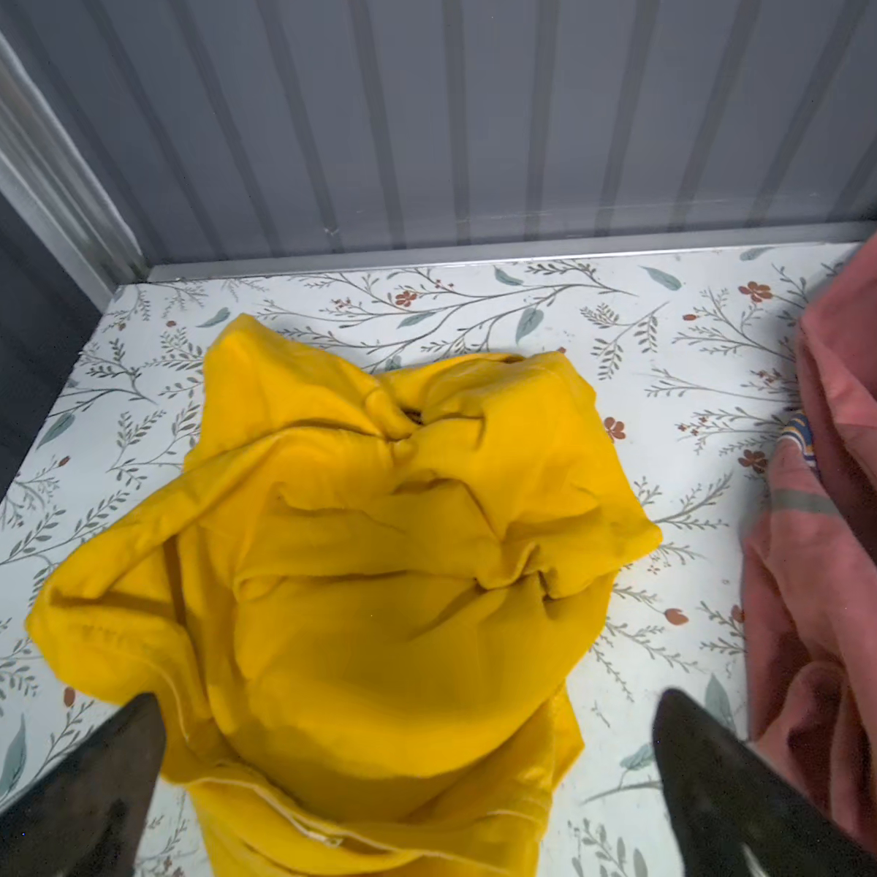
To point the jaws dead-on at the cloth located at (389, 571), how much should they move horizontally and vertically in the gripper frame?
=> The gripper should go 0.005 metres left and 0.054 metres down.
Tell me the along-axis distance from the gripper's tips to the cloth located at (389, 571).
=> 0.103 metres from the fingertips.
